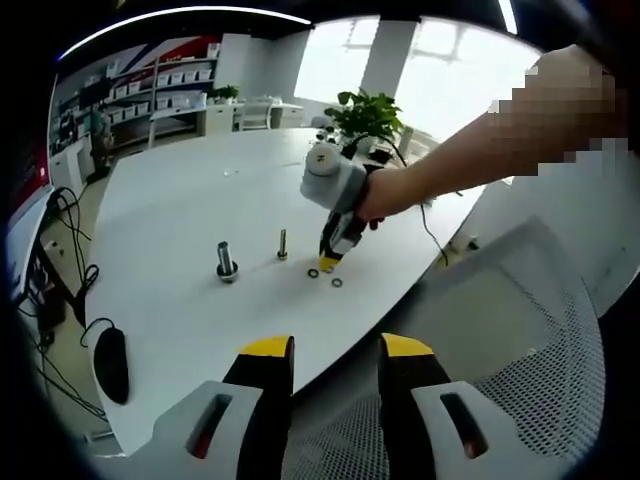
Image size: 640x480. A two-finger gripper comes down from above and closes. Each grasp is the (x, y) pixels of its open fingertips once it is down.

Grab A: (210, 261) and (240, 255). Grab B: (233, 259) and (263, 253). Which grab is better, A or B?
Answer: A

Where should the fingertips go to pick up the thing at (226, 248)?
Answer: [[209, 262], [242, 259]]

